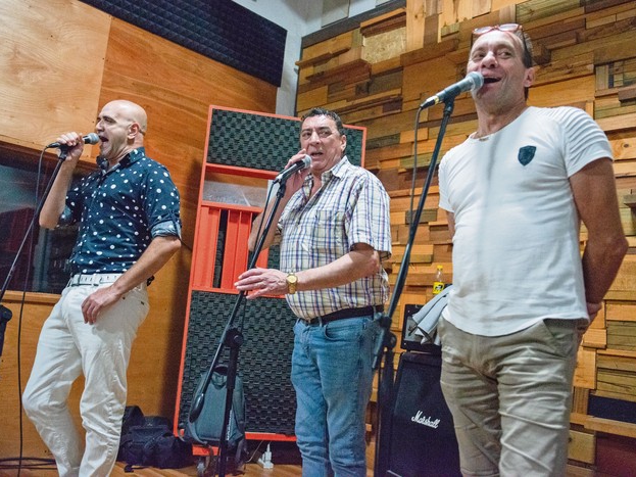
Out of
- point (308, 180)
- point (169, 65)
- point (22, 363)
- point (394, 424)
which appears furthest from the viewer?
point (169, 65)

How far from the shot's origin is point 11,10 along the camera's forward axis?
3285mm

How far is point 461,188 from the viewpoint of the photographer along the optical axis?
1.41 metres

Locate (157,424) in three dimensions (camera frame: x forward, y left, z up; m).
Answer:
(3.42, 0.98, -1.13)

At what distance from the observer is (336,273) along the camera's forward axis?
1640 mm

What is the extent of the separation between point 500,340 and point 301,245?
0.80 metres

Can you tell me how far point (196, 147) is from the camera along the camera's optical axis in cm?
406

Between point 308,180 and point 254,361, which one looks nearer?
point 308,180

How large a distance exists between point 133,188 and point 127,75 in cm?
186

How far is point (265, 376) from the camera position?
11.0 ft

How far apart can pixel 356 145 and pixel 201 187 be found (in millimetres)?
1029

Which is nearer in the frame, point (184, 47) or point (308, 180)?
point (308, 180)

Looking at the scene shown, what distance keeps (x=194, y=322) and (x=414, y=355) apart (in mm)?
1401

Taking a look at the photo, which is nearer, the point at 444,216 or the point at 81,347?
the point at 81,347

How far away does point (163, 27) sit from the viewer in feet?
12.8

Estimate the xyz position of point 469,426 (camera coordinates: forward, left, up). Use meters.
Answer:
(1.29, -0.35, -0.43)

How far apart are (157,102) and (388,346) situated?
3.22m

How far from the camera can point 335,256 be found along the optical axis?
1.78 meters

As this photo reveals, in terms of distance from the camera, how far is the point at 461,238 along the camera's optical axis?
1.37m

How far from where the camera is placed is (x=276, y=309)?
343cm

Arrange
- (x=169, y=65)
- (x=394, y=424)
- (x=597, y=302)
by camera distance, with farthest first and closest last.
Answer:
(x=169, y=65)
(x=394, y=424)
(x=597, y=302)

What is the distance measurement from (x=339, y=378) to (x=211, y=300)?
1844 millimetres

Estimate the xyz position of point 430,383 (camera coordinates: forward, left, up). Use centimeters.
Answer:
(247, -50, -64)
